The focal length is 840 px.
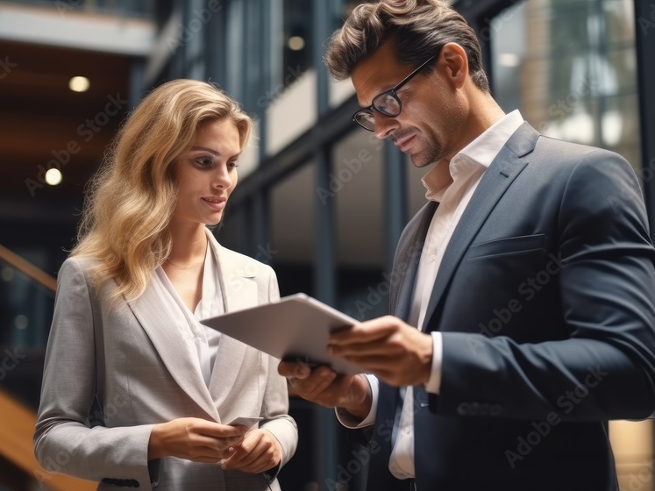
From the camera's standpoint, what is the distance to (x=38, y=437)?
1.79 meters

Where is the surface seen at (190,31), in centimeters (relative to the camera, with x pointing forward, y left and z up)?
(1036, 169, 266)

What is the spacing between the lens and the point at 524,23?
14.4ft

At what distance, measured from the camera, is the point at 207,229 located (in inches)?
84.2

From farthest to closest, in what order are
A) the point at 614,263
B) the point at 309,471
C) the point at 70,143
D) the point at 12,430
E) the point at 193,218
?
the point at 70,143 → the point at 309,471 → the point at 12,430 → the point at 193,218 → the point at 614,263

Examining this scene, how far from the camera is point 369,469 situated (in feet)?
5.47

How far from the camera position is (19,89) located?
11.1m

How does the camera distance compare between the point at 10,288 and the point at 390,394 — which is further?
the point at 10,288

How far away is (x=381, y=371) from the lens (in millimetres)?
1280

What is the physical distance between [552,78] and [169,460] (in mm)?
3077

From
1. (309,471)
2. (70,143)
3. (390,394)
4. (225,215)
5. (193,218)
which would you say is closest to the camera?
(390,394)

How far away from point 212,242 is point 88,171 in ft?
36.9

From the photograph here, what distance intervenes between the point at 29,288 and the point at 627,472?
10.8 feet

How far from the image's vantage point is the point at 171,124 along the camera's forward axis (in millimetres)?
1954

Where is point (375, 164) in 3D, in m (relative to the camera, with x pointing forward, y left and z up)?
(6.53, -0.37, 0.63)

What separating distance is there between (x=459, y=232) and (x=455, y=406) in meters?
0.36

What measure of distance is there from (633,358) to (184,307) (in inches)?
40.1

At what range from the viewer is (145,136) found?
202 centimetres

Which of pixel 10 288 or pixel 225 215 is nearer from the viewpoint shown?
pixel 10 288

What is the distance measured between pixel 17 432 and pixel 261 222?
4559 millimetres

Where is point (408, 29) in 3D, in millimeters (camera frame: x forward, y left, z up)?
(1724, -165, 443)

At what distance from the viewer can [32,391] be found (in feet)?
13.6
